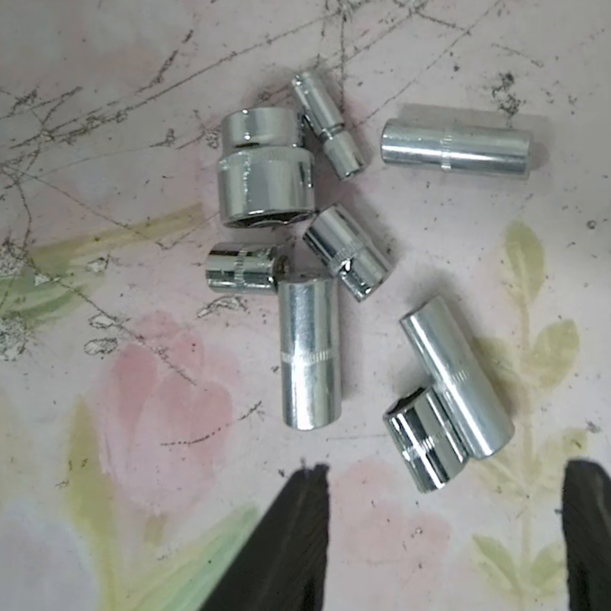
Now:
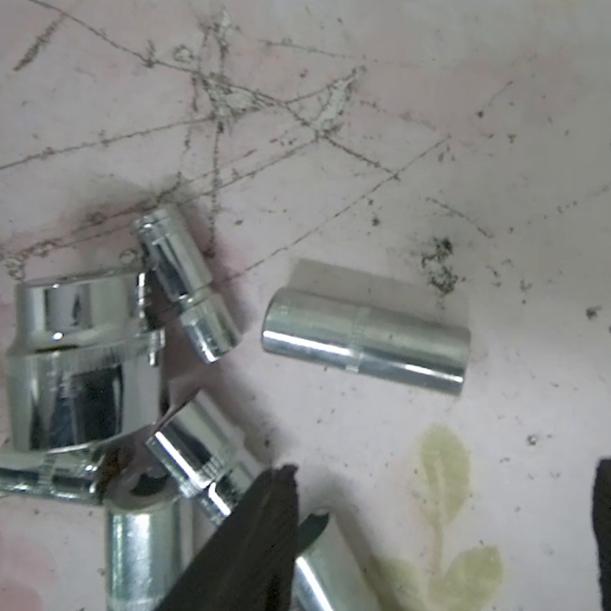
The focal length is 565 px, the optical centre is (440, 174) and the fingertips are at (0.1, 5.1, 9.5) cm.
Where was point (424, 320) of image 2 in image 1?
[495, 128]
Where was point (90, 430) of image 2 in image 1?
[270, 205]
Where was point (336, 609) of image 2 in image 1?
[441, 356]
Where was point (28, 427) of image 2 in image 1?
[231, 204]
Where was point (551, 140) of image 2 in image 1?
out of view
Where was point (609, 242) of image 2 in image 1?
out of view
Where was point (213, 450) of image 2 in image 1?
[349, 239]
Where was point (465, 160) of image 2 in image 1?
[517, 11]
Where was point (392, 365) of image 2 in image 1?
[474, 158]
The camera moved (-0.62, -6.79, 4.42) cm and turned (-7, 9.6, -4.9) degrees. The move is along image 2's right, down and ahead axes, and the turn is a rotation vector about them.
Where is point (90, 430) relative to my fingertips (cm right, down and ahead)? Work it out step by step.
Match in image 1: (270, 205)
Lens distortion: small
Corrected for the turn = (270, 205) rotated by (7, -9.6, 4.9) degrees = (160, 116)
Disparity in y = 116 - 430 = -314 px
Pixels from centre = 116 - 174 = -58 px
Depth = (focal length · move down - pixels from centre · move ahead) / disparity = (565 · (-6.79) - (-58) · 4.42) / (-314) = (-3836.35 - (-256.36)) / (-314) = -3579.99 / (-314) = 11.4 cm
Right of the camera ≈ -7.1 cm
Down from the camera ≈ 4.8 cm
Offset = (right, down, depth) - fingertips = (-7.1, 4.8, 11.4) - (0.1, 5.1, 9.5) = (-7.2, -0.3, 1.9) cm
Between the fingers? no
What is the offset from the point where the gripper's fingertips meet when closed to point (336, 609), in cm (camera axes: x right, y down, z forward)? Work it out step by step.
Match in image 1: (441, 356)
Lens distortion: small
Corrected for the turn = (441, 356) rotated by (7, -9.6, 4.9) degrees = (334, 280)
Disparity in y = 280 - 609 = -329 px
Pixels from centre = 280 - 174 = 106 px
Depth = (focal length · move down - pixels from centre · move ahead) / disparity = (565 · (-6.79) - 106 · 4.42) / (-329) = (-3836.35 - 468.52) / (-329) = -4304.87 / (-329) = 13.1 cm
Right of the camera ≈ -2.4 cm
Down from the camera ≈ 9.4 cm
Offset = (right, down, depth) - fingertips = (-2.4, 9.4, 13.1) - (0.1, 5.1, 9.5) = (-2.5, 4.3, 3.6) cm
Between the fingers? no
